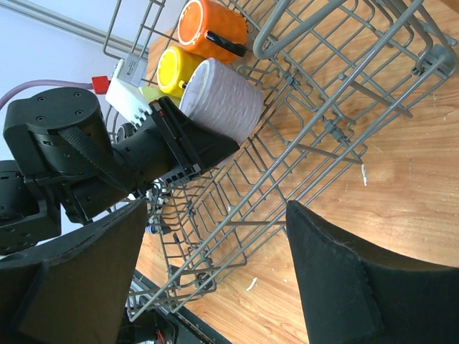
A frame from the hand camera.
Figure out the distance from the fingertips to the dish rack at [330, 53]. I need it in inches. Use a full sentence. The straight-line distance between the gripper tips and the dish rack at [330, 53] is 12.5 inches.
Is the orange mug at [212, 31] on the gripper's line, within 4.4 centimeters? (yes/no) no
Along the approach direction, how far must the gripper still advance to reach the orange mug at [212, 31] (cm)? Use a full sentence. The remaining forward travel before the fingers are even with the orange mug at [212, 31] is 35.8 centimeters.
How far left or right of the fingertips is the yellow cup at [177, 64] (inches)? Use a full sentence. The lateral move that lines the hand up with the yellow cup at [177, 64] is 3.1 inches to the left.
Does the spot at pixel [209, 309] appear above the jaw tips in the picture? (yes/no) No.
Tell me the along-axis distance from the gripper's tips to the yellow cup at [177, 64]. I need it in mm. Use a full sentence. Counting only the direction the gripper points, the yellow cup at [177, 64] is ahead of the jaw tips by 356 millimeters.
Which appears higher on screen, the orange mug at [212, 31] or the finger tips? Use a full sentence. In the picture, the orange mug at [212, 31] appears higher than the finger tips.
